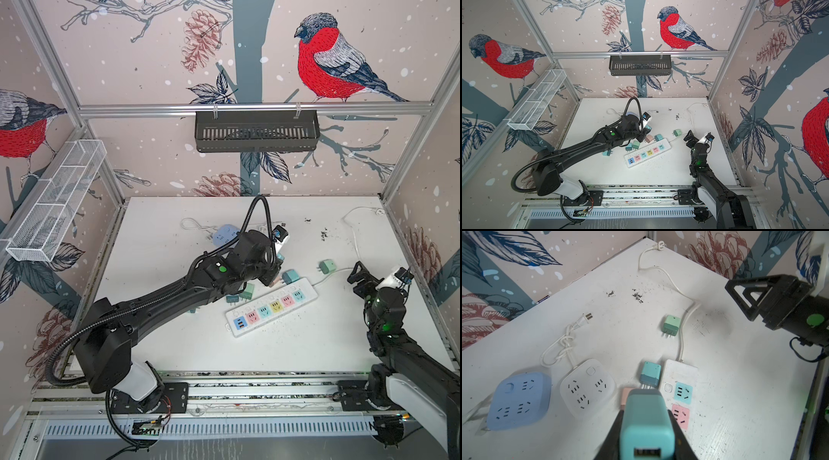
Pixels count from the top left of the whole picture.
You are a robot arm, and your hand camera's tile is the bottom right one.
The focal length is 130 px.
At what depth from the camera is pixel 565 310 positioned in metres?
0.40

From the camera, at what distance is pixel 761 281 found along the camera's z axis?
0.639 feet

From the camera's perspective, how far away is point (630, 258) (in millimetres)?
524

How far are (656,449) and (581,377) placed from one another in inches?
10.29

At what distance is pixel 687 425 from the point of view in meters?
0.24

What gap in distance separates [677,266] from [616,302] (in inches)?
10.91

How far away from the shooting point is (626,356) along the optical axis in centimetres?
33.4

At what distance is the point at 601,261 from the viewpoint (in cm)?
53.6

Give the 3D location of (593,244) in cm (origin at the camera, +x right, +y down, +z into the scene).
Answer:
(-18.9, -34.1, 47.6)

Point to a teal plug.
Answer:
(647, 420)

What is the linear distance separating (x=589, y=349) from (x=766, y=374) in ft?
1.47

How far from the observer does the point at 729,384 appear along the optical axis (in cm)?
30.2

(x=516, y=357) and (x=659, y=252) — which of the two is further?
(x=659, y=252)

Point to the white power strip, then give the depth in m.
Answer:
(680, 369), 0.287 m

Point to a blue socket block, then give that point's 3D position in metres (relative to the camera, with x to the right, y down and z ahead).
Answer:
(519, 400), at (-0.253, 0.108, 0.260)

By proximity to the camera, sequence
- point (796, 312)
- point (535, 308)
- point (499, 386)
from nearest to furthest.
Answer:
point (796, 312)
point (499, 386)
point (535, 308)

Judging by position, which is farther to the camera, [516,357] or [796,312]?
[516,357]

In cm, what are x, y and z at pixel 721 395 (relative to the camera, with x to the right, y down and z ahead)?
(17.3, 11.2, 29.1)

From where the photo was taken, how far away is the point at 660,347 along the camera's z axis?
0.35 metres

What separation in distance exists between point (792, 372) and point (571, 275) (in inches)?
28.23
